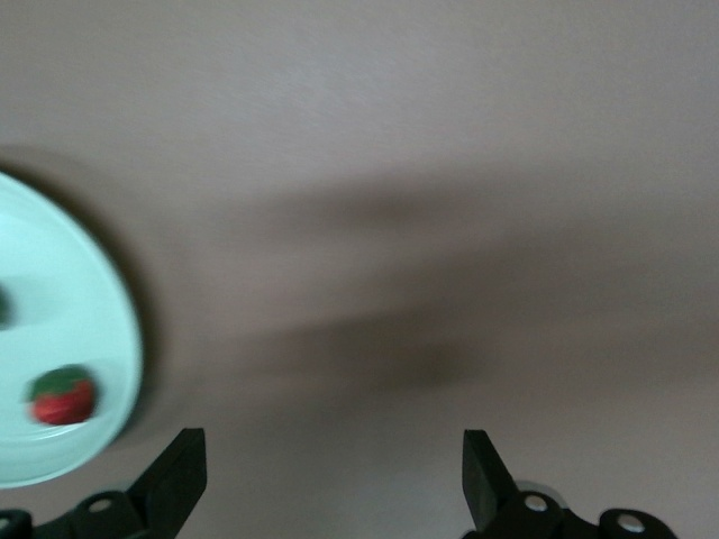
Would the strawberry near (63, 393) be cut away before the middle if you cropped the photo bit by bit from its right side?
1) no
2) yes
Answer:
1
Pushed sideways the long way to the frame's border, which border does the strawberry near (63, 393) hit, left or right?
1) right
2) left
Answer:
1
